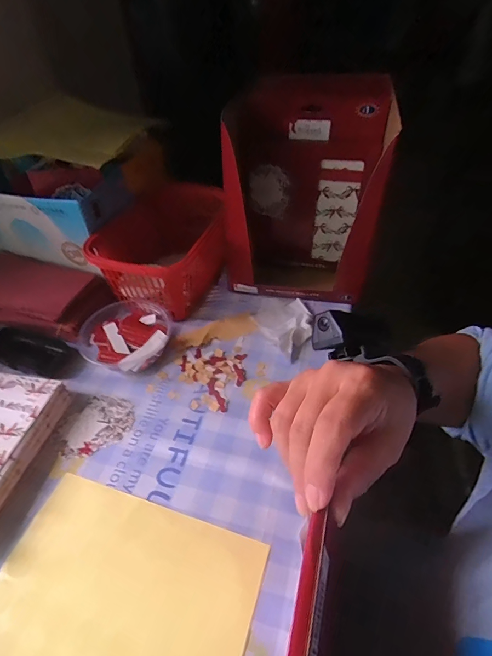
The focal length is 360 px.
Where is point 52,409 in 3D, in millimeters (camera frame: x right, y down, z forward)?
(-216, 91, 408)

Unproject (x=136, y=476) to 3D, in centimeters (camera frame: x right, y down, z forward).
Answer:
(-11.3, 15.3, 37.7)

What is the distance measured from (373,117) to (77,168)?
38.5 cm

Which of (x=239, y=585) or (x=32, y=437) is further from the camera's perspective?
(x=32, y=437)

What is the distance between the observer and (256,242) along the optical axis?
57.6 cm

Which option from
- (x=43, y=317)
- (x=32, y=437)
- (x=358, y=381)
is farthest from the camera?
(x=43, y=317)

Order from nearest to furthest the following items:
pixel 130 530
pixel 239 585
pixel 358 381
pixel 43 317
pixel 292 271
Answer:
pixel 358 381 → pixel 239 585 → pixel 130 530 → pixel 43 317 → pixel 292 271

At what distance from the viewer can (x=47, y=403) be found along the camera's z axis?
40.4 cm

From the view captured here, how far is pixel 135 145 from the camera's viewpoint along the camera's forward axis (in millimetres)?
569

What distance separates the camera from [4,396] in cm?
41.0

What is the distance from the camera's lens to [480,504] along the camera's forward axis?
0.297 meters

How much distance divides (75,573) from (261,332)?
324 millimetres

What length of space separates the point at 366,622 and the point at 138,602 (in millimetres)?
220

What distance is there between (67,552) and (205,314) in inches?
12.75

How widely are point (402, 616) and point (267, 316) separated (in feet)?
1.183

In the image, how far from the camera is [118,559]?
32.4cm

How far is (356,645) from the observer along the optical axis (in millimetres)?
346

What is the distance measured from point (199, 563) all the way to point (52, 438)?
0.699 feet

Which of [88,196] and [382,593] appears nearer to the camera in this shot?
[382,593]

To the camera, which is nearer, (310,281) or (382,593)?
(382,593)

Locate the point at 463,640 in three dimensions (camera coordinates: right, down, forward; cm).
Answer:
(13.6, 19.6, 22.8)

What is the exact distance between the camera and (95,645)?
28.6cm

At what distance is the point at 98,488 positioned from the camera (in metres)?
0.368
